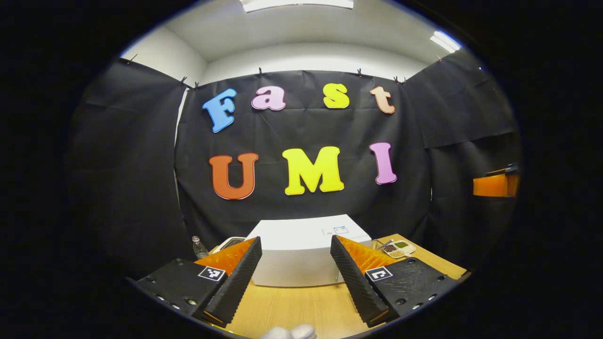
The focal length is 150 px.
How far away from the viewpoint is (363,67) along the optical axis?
923 mm

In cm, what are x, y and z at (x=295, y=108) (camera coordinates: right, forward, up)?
(-2.6, 86.0, 44.3)

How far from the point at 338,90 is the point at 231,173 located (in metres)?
0.933

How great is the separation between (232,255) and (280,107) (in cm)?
92.7

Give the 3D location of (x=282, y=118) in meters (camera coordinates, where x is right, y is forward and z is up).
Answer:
(-0.101, 0.851, 0.358)

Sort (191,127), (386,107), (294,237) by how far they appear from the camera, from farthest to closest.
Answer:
1. (386,107)
2. (191,127)
3. (294,237)

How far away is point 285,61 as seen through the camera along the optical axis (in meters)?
0.887

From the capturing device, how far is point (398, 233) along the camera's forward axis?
2.582 feet

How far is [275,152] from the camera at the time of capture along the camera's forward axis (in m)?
0.839

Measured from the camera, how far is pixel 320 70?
2.944ft

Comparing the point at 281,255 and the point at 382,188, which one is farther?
the point at 382,188

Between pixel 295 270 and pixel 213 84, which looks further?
pixel 213 84

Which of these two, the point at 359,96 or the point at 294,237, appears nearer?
the point at 294,237

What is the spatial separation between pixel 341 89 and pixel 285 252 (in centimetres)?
110.0

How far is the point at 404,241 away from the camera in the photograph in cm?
55.8

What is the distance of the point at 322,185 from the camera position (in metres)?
0.841

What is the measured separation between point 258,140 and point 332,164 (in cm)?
45.5

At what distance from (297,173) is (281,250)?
0.539 m

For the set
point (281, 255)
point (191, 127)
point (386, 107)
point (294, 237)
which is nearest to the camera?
point (281, 255)

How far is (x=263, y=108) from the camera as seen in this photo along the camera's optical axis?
2.764 feet

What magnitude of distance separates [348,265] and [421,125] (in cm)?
117.3

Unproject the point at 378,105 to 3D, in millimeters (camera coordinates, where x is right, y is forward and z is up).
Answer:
(560, 876, 533)

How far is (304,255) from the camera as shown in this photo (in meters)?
0.348
